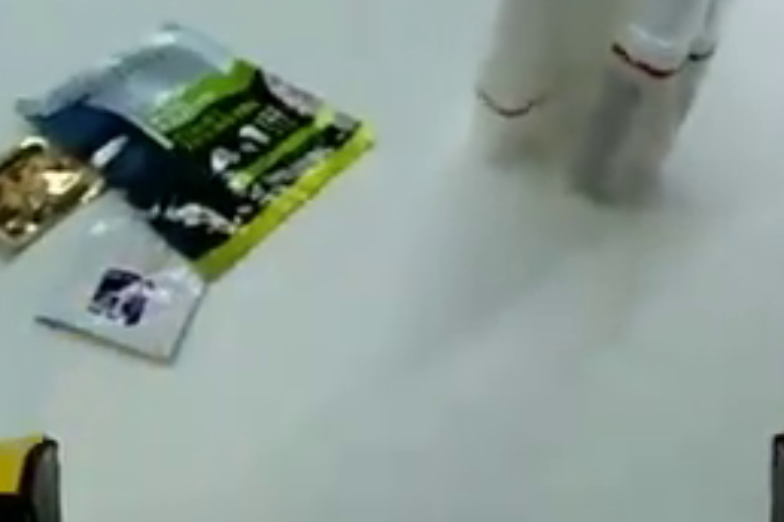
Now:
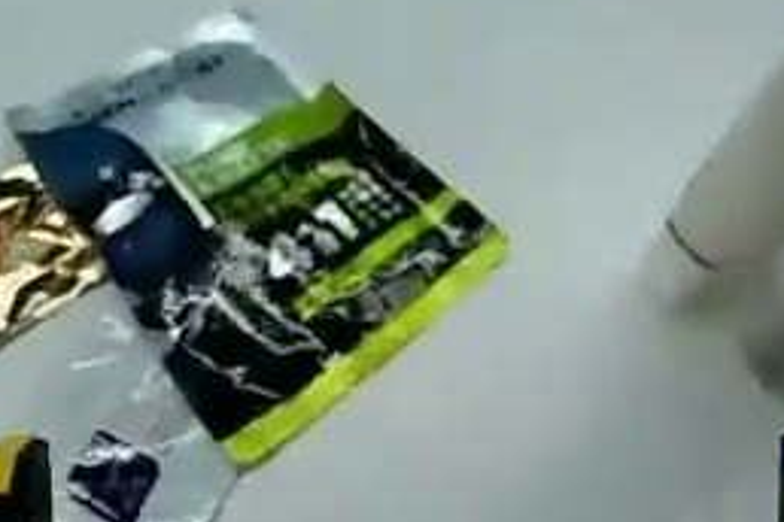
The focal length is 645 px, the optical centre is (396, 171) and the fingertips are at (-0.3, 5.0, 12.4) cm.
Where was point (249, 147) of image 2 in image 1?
[188, 102]
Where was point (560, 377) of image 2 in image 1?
[421, 204]
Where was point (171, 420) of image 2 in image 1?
[158, 258]
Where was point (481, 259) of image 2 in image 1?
[357, 144]
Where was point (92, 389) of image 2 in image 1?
[103, 249]
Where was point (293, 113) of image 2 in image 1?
[216, 79]
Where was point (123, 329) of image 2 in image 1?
[120, 214]
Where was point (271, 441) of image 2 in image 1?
[228, 260]
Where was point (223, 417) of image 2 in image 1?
[194, 249]
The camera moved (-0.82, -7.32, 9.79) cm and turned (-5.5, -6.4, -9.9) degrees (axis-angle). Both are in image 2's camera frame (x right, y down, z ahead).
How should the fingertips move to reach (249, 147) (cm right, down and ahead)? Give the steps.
Match in image 1: (188, 102)
Lens distortion: small
Without the rotation = (188, 102) rotated by (5.5, 6.4, 9.9) degrees = (282, 13)
Parallax in y = 13 - 147 = -134 px
Pixels from centre = 13 - 171 = -158 px
Depth = (focal length * move down - pixels from centre * move ahead) / parallax = (645 * (-7.32) - (-158) * 9.79) / (-134) = (-4721.4 - (-1546.82)) / (-134) = -3174.58 / (-134) = 23.7 cm
Right of the camera = (x - centre x) * depth / focal length = (249 - 396) * 23.7 / 645 = -5.4 cm
Down from the camera = (y - centre y) * depth / focal length = (147 - 171) * 23.7 / 645 = -0.9 cm
From the fingertips = (right, down, depth) - fingertips = (-5.4, -0.9, 23.7) - (-0.3, 5.0, 12.4) = (-5.1, -5.9, 11.3) cm
Would the fingertips close on that exact spot? no
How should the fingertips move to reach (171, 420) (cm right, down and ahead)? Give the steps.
Match in image 1: (158, 258)
Lens distortion: too large to triangulate
Depth by eye ~ 16.4 cm
Right of the camera ~ -6.3 cm
Down from the camera ~ 7.0 cm
From the fingertips = (right, down, depth) - fingertips = (-6.3, 7.0, 16.4) - (-0.3, 5.0, 12.4) = (-6.0, 2.0, 4.0) cm
Would the fingertips close on that exact spot? no
